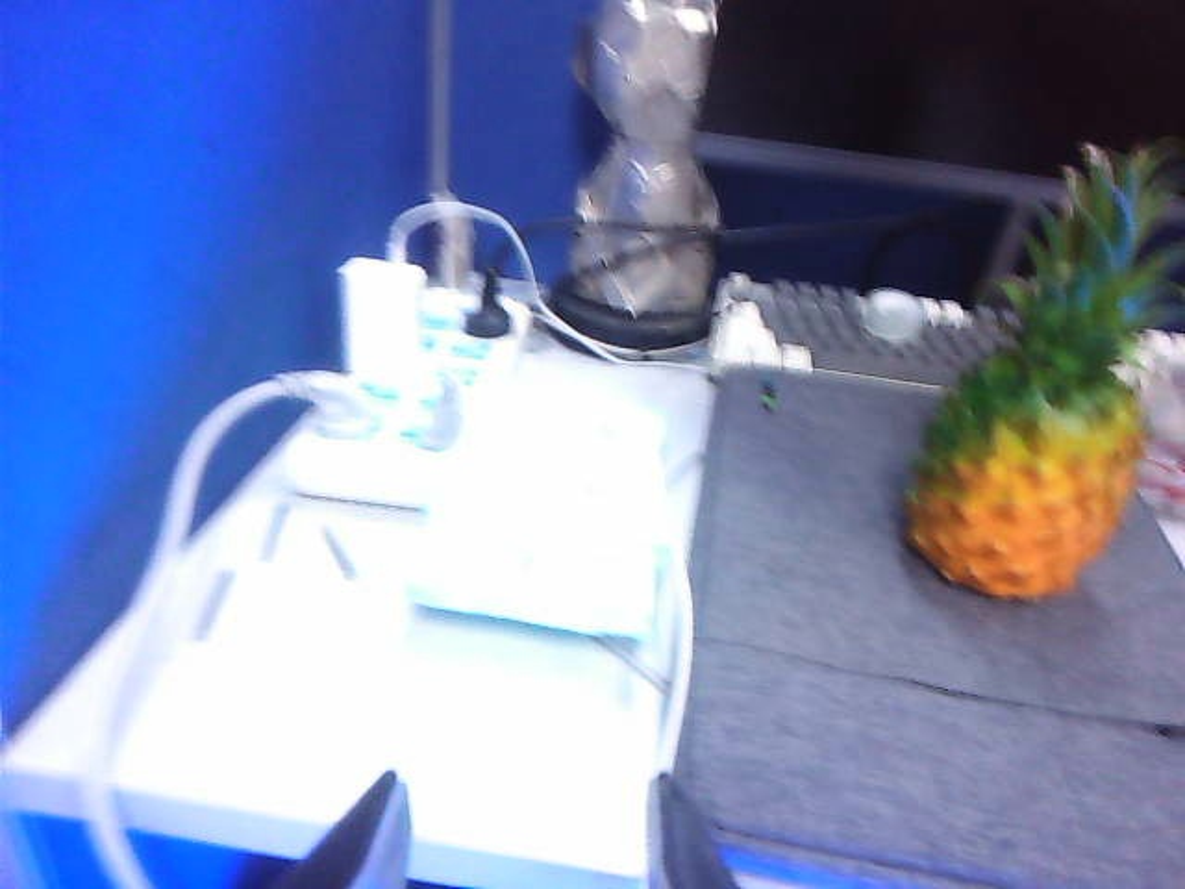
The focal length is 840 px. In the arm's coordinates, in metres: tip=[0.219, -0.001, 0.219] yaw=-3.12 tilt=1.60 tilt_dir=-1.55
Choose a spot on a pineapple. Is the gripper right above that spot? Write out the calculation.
Pineapple: at (1019, 495)
Going straight down, the gripper lands: below the image
Gap right in the image ≈ 0.215 m
Gap up in the image ≈ 0.284 m
Image right, in the arm's axes = (cos(yaw), sin(yaw)) = (cos(-3.12), sin(-3.12)) = (-1.000, -0.022)
Image up, in the arm's axes = (-sin(yaw), cos(yaw)) = (0.022, -1.000)
Move = gap right · image right + gap up · image up = 0.215 · (-1.000, -0.022) + 0.284 · (0.022, -1.000) = (-0.209, -0.289) m
New position = tip + move = (0.219, -0.001) + (-0.209, -0.289) = (0.010, -0.290) m
Length of the move = √((-0.209)² + (-0.289)²) = 0.357 m
Lined up (within 0.02 m)? 0.357 ≥ 0.02, so no
